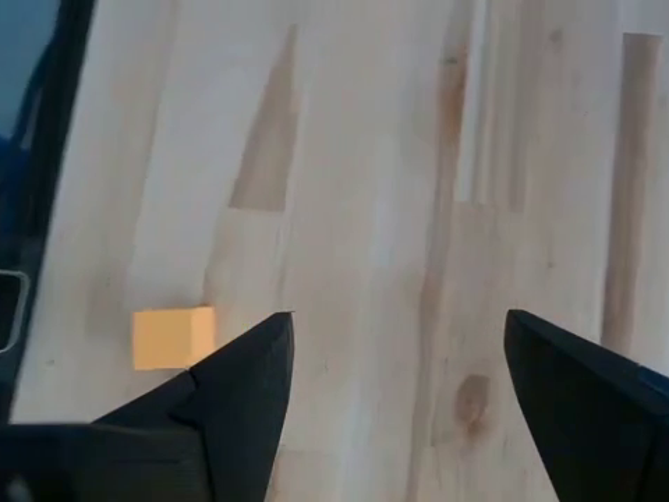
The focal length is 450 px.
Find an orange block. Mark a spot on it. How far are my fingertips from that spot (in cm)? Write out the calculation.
Where the fingertips would meet: at (405, 328), depth ≈ 10.9 cm
Orange block: at (174, 336), depth ≈ 22.0 cm
Ahead = object depth - fingertip depth = 22.0 - 10.9 = 11.1 cm
Right of the fingertips ≈ -10.2 cm
Down from the fingertips ≈ 2.3 cm
Distance = sqrt(ahead^2 + right^2 + down^2) = sqrt(11.1^2 + (-10.2)^2 + 2.3^2) = 15.2 cm
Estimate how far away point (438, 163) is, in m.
0.257
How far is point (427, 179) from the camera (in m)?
0.256
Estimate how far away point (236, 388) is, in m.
0.069
